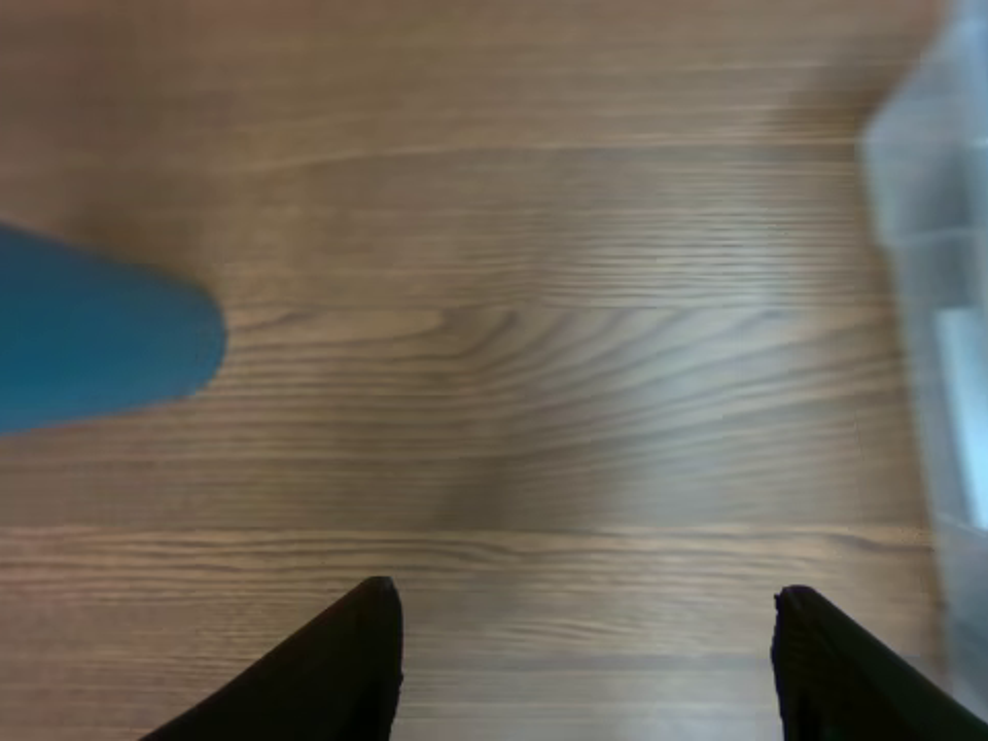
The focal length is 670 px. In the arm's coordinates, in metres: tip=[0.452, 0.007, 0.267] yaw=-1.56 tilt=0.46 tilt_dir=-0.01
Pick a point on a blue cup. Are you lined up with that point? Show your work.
Blue cup: at (77, 338)
Spot straight below the gripper: (585, 434)
Error right in the image ≈ -0.195 m
Error up in the image ≈ 0.044 m
Image right, in the arm's axes = (cos(yaw), sin(yaw)) = (cos(-1.56), sin(-1.56)) = (0.011, -1.000)
Image up, in the arm's axes = (-sin(yaw), cos(yaw)) = (1.000, 0.011)
Move = error right · image right + error up · image up = -0.195 · (0.011, -1.000) + 0.044 · (1.000, 0.011) = (0.042, 0.195) m
Goal = tip + move = (0.452, 0.007) + (0.042, 0.195) = (0.494, 0.202) m
Length of the move = √(0.042² + 0.195²) = 0.199 m
Lined up (within 0.02 m)? 0.199 ≥ 0.02, so no
